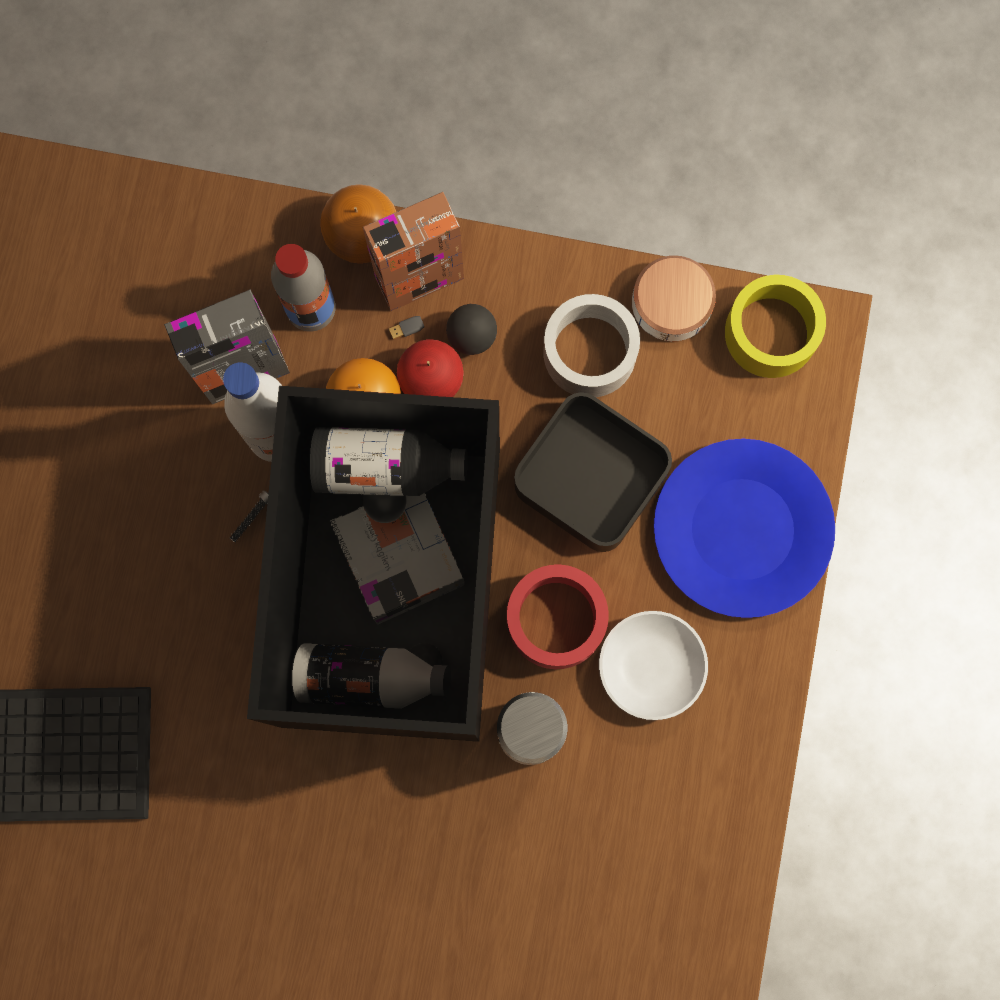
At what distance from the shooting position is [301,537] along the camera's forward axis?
161.6cm

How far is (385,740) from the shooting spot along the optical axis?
162.5cm

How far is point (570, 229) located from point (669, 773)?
43.21 inches

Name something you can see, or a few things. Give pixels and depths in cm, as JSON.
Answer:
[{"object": "can", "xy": [531, 728], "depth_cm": 150.5}, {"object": "box", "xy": [225, 343], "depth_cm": 151.9}]

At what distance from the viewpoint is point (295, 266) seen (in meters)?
1.54

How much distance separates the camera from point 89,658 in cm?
164.0

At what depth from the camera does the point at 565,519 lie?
162.1 cm

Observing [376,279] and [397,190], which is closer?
[376,279]

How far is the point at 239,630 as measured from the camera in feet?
5.39

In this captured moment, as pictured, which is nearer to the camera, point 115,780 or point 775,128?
point 115,780

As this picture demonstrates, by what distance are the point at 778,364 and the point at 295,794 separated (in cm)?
65.2

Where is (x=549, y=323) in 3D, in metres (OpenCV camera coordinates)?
(0.051, -0.180, 1.650)

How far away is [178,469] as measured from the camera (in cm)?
167.4

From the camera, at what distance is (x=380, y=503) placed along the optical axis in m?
1.56

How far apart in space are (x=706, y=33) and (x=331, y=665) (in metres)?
1.40

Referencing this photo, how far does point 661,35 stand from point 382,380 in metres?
1.15

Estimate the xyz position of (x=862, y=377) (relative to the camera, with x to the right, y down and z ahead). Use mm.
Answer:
(545, -184, 2429)
